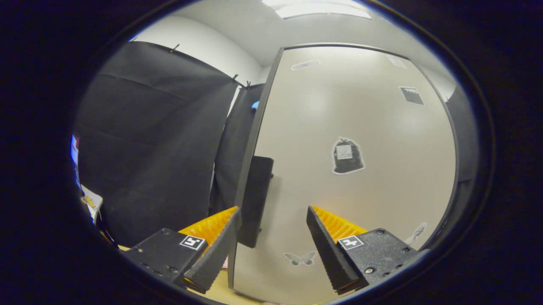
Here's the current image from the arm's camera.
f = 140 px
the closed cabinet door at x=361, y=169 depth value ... 5.7 inches
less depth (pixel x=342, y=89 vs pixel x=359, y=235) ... Pixel x=359, y=235
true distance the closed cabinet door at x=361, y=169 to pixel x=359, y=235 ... 4.1 inches
